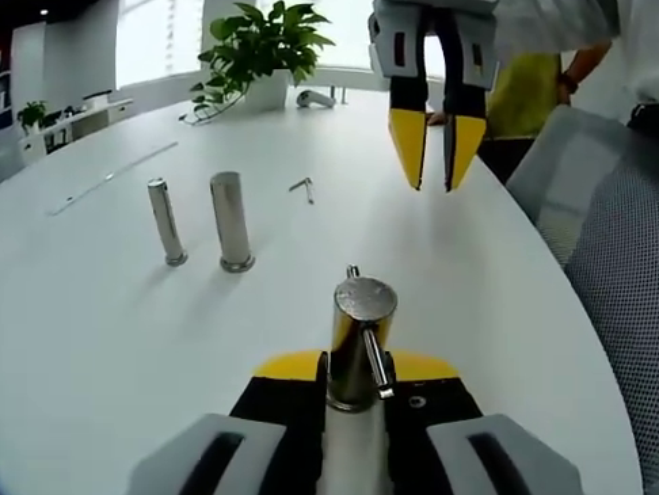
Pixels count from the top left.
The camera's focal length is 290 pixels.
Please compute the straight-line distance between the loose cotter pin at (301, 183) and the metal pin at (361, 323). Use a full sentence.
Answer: Between the loose cotter pin at (301, 183) and the metal pin at (361, 323), the distance is 9.9 in.
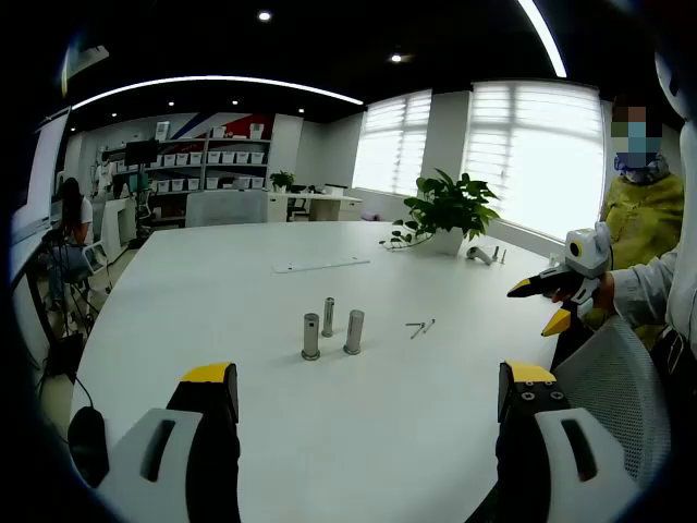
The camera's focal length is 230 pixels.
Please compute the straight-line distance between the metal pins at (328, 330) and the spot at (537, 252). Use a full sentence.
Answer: Between the metal pins at (328, 330) and the spot at (537, 252), the distance is 91.9 in.
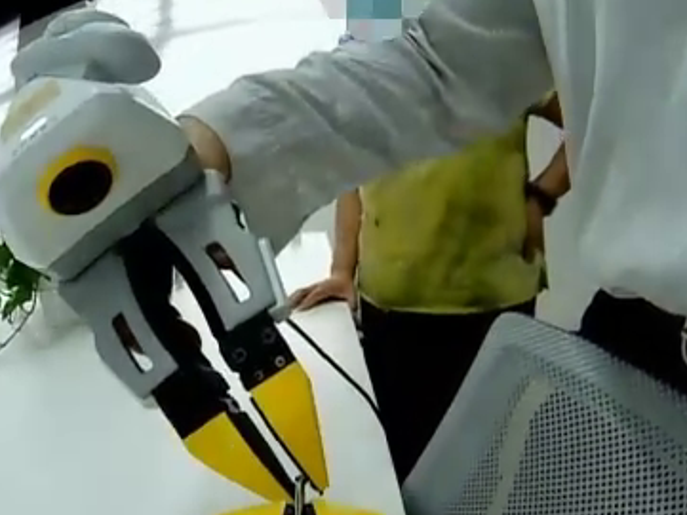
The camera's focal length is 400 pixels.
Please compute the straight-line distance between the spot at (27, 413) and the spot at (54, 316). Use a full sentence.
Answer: Between the spot at (27, 413) and the spot at (54, 316), the distance is 13.6 in.
